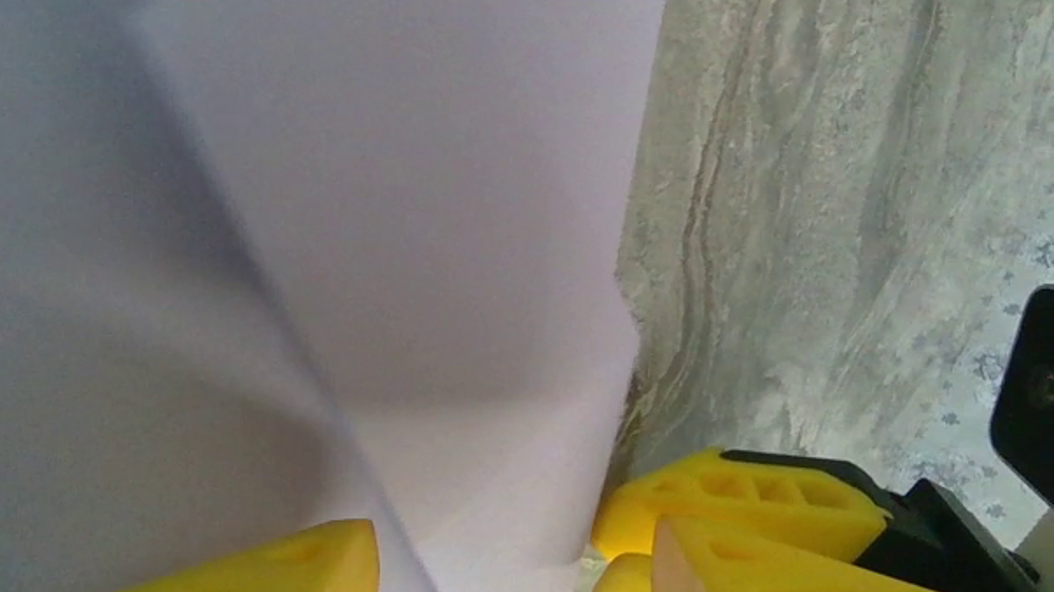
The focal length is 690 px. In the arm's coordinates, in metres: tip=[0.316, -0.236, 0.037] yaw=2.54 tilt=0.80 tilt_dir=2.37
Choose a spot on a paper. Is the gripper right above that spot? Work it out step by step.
Paper: at (408, 316)
Where the gripper would land: (406, 466)
Gap right in the picture ≈ 0.002 m
Gap up in the picture ≈ 0.027 m
Picture right, in the arm's axes = (cos(yaw), sin(yaw)) = (cos(2.54), sin(2.54)) = (-0.824, 0.566)
Picture up, in the arm's axes = (-sin(yaw), cos(yaw)) = (-0.566, -0.824)
Move = gap right × picture right + gap up × picture up = 0.002 × (-0.824, 0.566) + 0.027 × (-0.566, -0.824) = (-0.017, -0.021) m
Target = tip + move = (0.316, -0.236) + (-0.017, -0.021) = (0.299, -0.257) m
Distance to move = √((-0.017)² + (-0.021)²) = 0.027 m
Lined up (within 0.02 m)? 0.027 ≥ 0.02, so no
